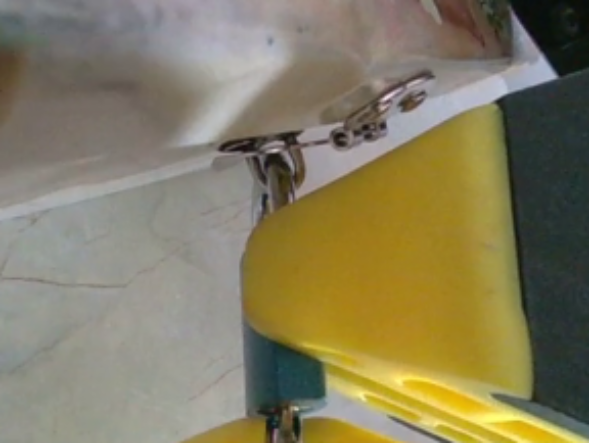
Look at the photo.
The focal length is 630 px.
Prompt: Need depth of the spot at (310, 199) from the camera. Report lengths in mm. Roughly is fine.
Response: Depth: 81mm.

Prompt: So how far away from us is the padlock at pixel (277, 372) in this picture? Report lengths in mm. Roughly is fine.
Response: The padlock at pixel (277, 372) sits about 90mm away.

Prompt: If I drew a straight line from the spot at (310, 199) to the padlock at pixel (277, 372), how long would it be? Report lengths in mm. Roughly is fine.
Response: The distance is about 26mm.

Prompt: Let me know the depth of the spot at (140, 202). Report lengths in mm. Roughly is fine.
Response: Estimated at 148mm.

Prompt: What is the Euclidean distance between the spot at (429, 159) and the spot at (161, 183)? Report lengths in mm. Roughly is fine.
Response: Roughly 98mm.

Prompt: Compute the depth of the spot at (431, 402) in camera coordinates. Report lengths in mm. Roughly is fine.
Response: It's 73mm away.

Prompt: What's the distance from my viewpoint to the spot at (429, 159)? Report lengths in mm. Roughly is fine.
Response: Estimated at 71mm.

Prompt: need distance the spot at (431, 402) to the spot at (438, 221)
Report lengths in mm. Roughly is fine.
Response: approx 22mm

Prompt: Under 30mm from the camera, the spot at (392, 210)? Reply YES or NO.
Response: NO

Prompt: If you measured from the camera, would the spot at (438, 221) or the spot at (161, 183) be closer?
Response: The nearer one is the spot at (438, 221).

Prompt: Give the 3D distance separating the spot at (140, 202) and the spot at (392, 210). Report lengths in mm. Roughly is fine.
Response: ~90mm

